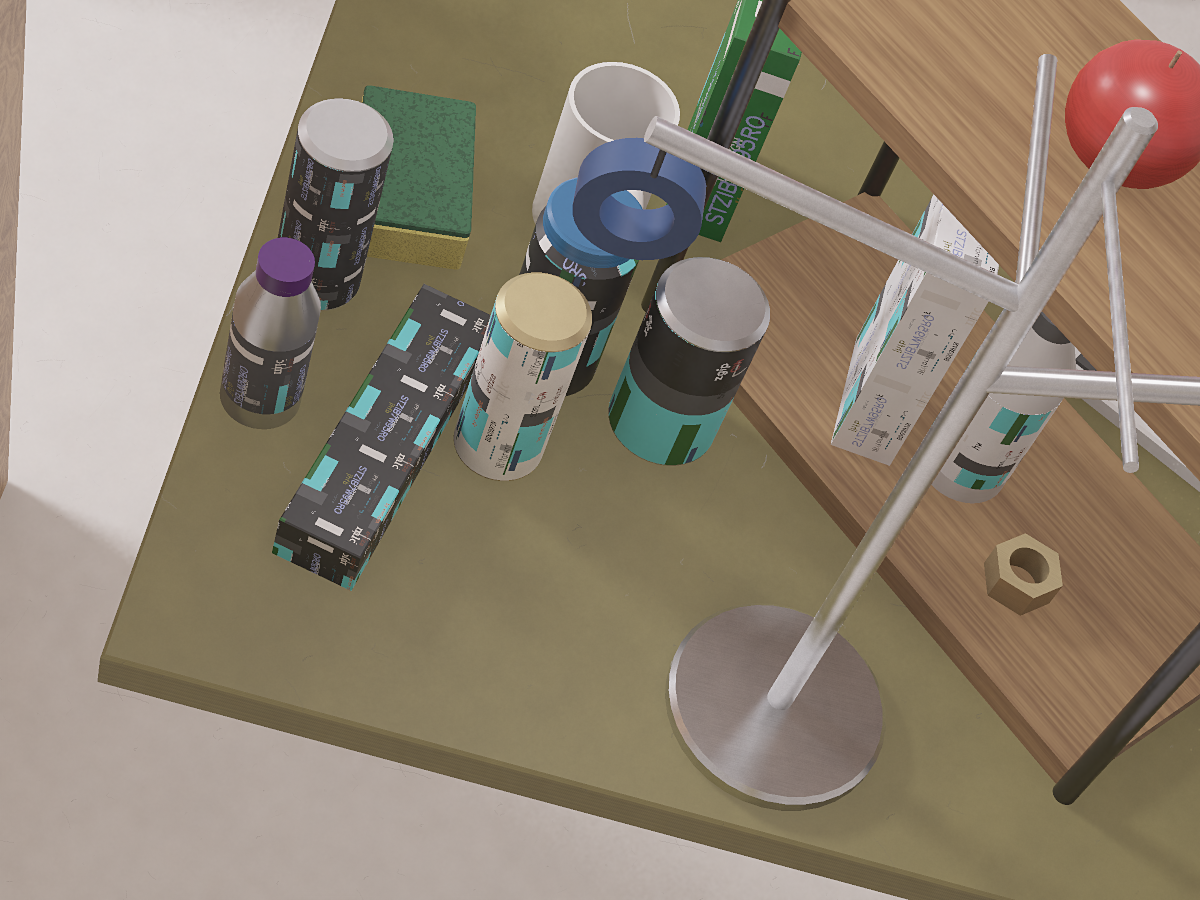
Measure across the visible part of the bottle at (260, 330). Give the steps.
Real span ≈ 4.5 cm
Endpoints: (231, 325), (313, 341)
Span in the image = √((313 − 231)² + (341 − 325)²) = 84 px
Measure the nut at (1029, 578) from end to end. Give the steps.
Real span ≈ 4.3 cm
Endpoints: (990, 554), (1055, 594)
Span in the image = √((1055 − 990)² + (594 − 554)²) = 76 px
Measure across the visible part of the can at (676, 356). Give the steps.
Real span ≈ 6.4 cm
Endpoints: (636, 337), (738, 386)
Span in the image = √((738 − 636)² + (386 − 337)²) = 113 px
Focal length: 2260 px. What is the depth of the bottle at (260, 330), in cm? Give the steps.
Depth = focal length × real span ÷ span in the image = 2260 × 4.5 ÷ 84 = 121.1 cm
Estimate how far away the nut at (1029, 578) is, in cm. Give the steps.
Depth = focal length × real span ÷ span in the image = 2260 × 4.3 ÷ 76 = 127.9 cm
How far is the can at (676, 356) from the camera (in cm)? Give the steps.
Depth = focal length × real span ÷ span in the image = 2260 × 6.4 ÷ 113 = 128.0 cm
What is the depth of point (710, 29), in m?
1.556
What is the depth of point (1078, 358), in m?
1.438
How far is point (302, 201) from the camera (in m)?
1.266
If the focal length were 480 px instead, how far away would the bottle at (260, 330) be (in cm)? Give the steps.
Depth = focal length × real span ÷ span in the image = 480 × 4.5 ÷ 84 = 25.7 cm
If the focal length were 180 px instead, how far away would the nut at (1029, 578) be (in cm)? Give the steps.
Depth = focal length × real span ÷ span in the image = 180 × 4.3 ÷ 76 = 10.2 cm
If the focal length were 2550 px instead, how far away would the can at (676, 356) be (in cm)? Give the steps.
Depth = focal length × real span ÷ span in the image = 2550 × 6.4 ÷ 113 = 144.4 cm
